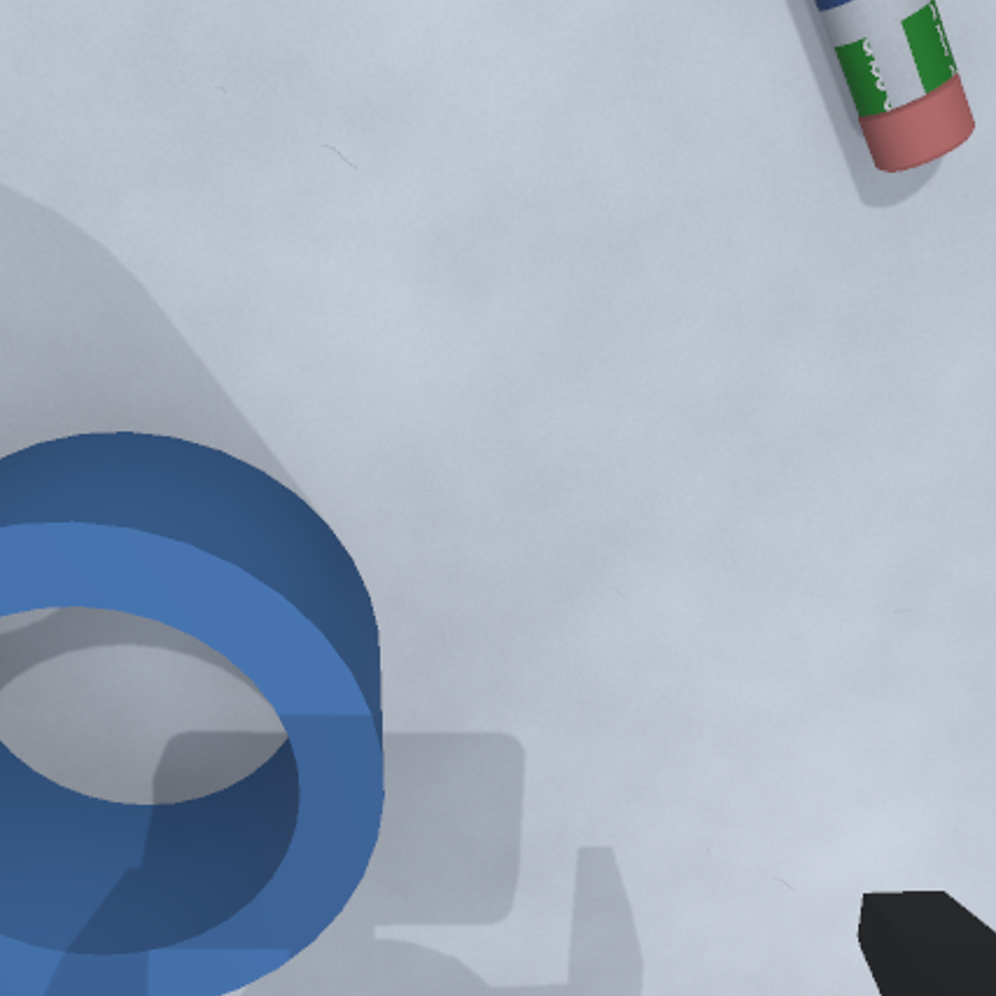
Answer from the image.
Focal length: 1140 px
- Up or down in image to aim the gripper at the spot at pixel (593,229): Up.
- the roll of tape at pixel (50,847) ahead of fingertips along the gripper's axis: 120mm.
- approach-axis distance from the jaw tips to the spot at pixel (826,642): 145mm.
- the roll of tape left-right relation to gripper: Left.
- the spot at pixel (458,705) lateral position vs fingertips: Right: 11mm.
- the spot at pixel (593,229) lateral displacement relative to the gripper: Right: 36mm.
